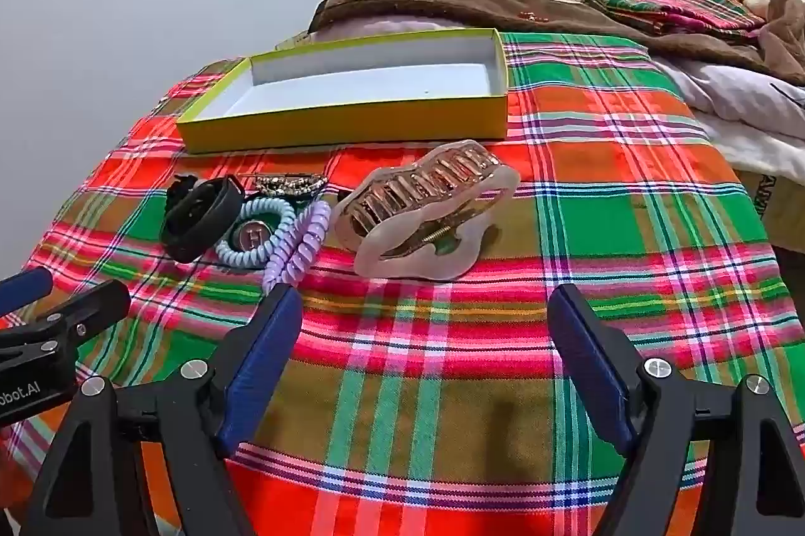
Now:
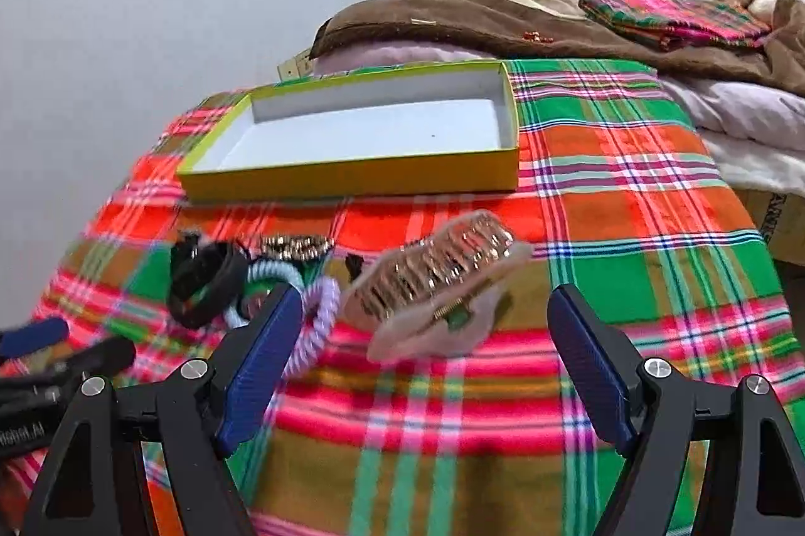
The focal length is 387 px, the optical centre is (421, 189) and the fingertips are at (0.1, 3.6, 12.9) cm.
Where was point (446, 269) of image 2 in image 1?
[435, 187]
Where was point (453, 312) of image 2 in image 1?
[441, 239]
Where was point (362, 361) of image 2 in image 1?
[349, 284]
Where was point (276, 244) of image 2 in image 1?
[270, 182]
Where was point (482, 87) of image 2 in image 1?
[476, 53]
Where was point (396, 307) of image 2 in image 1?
[385, 215]
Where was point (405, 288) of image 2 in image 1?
[394, 200]
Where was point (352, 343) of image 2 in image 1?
[339, 268]
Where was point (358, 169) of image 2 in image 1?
[353, 117]
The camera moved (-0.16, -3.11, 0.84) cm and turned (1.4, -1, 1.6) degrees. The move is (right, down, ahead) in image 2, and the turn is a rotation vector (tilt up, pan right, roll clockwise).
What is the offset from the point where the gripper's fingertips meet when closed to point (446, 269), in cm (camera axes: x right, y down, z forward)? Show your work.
In image 1: (435, 187)
Lens distortion: small
Corrected for the turn = (435, 187) rotated by (-1.4, 1, -1.6) degrees = (442, 196)
Parallax in y = 196 - 269 = -73 px
Pixels from centre = 196 - 189 = 7 px
Depth = (focal length · move down - pixels from centre · move ahead) / parallax = (387 · (-3.11) - 7 · 0.84) / (-73) = (-1203.57 - 5.88) / (-73) = -1209.45 / (-73) = 16.6 cm
Right of the camera = (x - centre x) · depth / focal length = (446 - 421) · 16.6 / 387 = 1.1 cm
Down from the camera = (y - centre y) · depth / focal length = (269 - 189) · 16.6 / 387 = 3.4 cm
From the fingertips = (right, down, depth) - fingertips = (1.1, 3.4, 16.6) - (0.1, 3.6, 12.9) = (1.0, -0.2, 3.7) cm
Would the fingertips close on that exact spot? no
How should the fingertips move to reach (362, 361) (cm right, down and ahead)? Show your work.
In image 1: (349, 284)
Lens distortion: too large to triangulate
Estimated depth ≈ 17.2 cm
Right of the camera ≈ -2.8 cm
Down from the camera ≈ 8.3 cm
From the fingertips = (right, down, depth) - fingertips = (-2.8, 8.3, 17.2) - (0.1, 3.6, 12.9) = (-2.9, 4.7, 4.3) cm
Would the fingertips close on that exact spot? no
